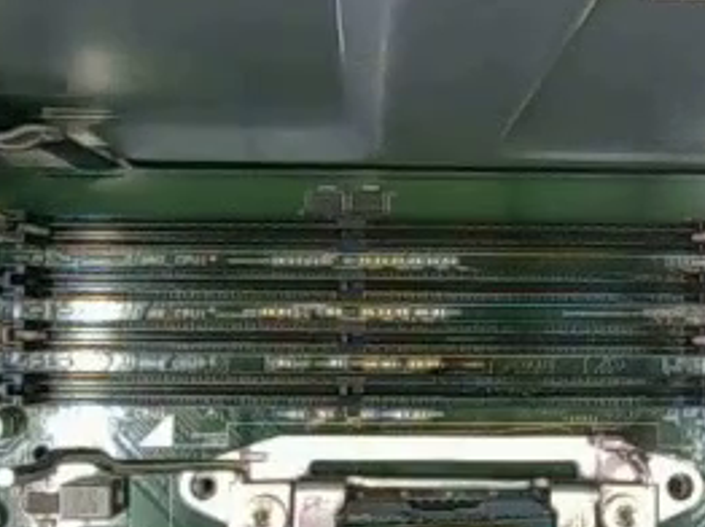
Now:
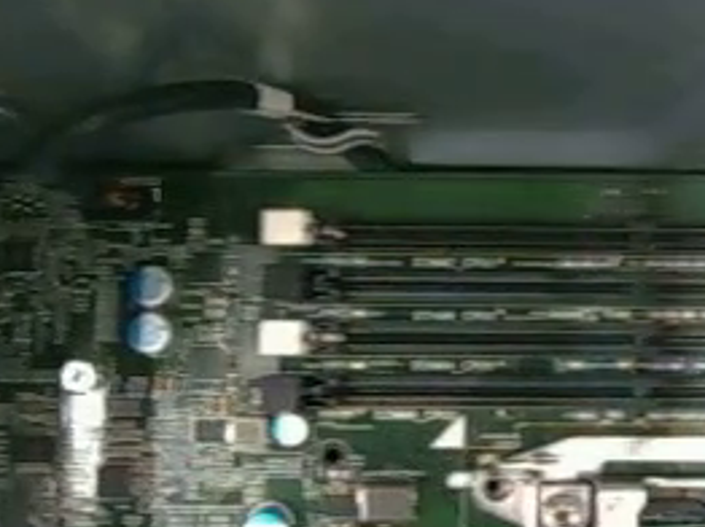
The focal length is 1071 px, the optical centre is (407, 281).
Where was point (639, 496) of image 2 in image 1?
[337, 495]
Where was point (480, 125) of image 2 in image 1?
[153, 120]
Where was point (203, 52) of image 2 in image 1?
out of view
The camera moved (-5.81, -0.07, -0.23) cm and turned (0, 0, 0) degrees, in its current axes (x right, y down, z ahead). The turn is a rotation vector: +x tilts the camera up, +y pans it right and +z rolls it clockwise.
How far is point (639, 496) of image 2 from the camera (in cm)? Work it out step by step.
Same point in image 1: (337, 495)
Lens distortion: small
Without the rotation = (337, 495) rotated by (0, 0, 0) degrees = (337, 495)
Disparity in x = 337 - 639 = -302 px
Pixels from centre = 337 - 407 = -70 px
Depth = (focal length * move right - pixels from centre * move ahead) / disparity = (1071 * (-5.81) - (-70) * (-0.23)) / (-302) = (-6222.51 - 16.1) / (-302) = -6238.61 / (-302) = 20.7 cm
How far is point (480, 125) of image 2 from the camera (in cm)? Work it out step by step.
Same point in image 1: (153, 120)
Lens distortion: small
Without the rotation = (153, 120) rotated by (0, 0, 0) degrees = (153, 120)
Disparity in x = 153 - 480 = -327 px
Pixels from centre = 153 - 407 = -254 px
Depth = (focal length * move right - pixels from centre * move ahead) / disparity = (1071 * (-5.81) - (-254) * (-0.23)) / (-327) = (-6222.51 - 58.42) / (-327) = -6280.93 / (-327) = 19.2 cm
